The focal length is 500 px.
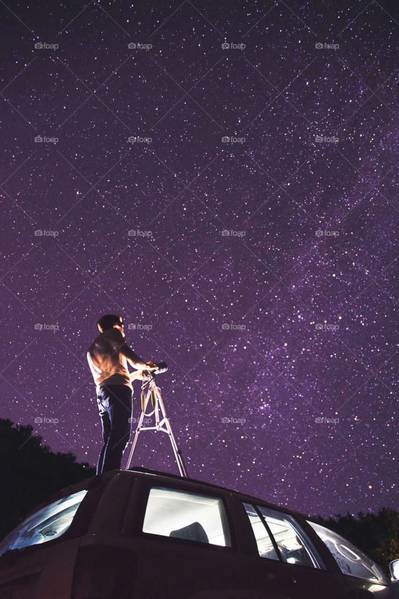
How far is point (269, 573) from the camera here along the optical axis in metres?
2.76

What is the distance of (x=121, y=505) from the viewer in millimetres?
2420

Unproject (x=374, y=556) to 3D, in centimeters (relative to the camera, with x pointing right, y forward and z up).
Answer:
(704, 1994, -1031)

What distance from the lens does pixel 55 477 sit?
15.9m

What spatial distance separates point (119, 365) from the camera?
5504mm

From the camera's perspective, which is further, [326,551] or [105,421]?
[105,421]

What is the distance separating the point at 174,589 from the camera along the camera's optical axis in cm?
224

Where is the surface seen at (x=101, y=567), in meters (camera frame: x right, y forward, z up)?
(-0.42, 2.11, -1.14)

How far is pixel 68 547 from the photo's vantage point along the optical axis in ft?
7.23

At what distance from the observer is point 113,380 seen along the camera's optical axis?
5.41 meters

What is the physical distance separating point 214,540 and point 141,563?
618 millimetres

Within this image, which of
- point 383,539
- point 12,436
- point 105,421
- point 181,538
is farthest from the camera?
point 383,539

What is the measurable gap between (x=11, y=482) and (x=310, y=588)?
13.8m

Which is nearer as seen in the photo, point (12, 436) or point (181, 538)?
point (181, 538)

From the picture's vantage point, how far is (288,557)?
3.27 meters

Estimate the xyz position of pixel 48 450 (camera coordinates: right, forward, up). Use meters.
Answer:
(-5.11, 16.80, -5.11)

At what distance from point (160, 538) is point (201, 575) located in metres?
0.26

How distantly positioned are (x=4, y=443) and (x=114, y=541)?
50.3 feet

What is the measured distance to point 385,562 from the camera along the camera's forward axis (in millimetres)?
18016

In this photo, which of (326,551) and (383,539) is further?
(383,539)

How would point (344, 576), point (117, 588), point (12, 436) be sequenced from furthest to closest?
1. point (12, 436)
2. point (344, 576)
3. point (117, 588)

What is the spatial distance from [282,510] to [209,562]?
1.22 meters

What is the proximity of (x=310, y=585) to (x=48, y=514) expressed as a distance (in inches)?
65.0
